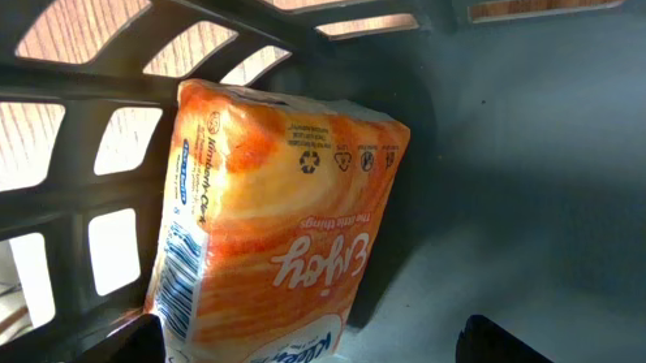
With respect to the fingers, the barcode is located on the left.
For the arm to point straight at the barcode, its up/down shift in the gripper's own frame is 0.7 in up.
